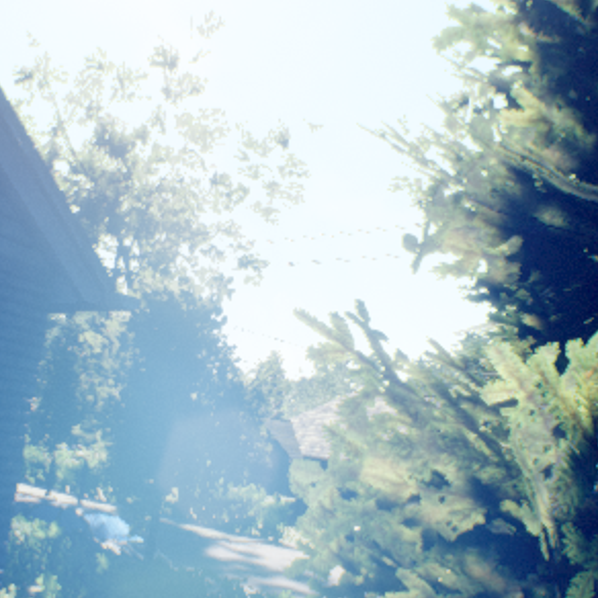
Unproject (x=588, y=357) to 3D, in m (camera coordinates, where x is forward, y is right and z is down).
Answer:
(2.24, 0.90, 0.19)

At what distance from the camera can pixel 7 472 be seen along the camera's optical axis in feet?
18.1

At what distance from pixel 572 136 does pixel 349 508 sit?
2.75 m

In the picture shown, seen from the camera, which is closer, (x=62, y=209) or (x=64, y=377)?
(x=62, y=209)

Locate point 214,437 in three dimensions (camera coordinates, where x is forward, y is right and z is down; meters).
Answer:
(12.88, -1.76, 2.79)

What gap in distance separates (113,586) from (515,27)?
7.92m

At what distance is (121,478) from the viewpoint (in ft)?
40.6

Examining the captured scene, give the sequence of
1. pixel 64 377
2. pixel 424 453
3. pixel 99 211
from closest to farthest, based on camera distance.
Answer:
1. pixel 424 453
2. pixel 64 377
3. pixel 99 211

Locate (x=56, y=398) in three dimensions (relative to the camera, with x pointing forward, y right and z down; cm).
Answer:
(2901, -1138, 465)

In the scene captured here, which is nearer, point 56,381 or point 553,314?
point 553,314

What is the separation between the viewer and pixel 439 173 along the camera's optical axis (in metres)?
4.92

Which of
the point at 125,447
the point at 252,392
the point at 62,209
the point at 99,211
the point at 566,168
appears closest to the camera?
the point at 566,168

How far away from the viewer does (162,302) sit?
12882 mm

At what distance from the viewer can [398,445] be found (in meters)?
3.22

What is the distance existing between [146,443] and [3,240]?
7499 mm

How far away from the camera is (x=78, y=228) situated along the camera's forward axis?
5.59 metres

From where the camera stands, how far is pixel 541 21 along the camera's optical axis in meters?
4.39

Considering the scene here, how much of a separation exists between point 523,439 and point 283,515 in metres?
24.6

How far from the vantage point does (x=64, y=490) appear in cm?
3203

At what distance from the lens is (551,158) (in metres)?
4.60

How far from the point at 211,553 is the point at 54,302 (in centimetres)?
1690

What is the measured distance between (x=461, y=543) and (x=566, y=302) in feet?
5.25

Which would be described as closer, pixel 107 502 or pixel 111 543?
pixel 111 543
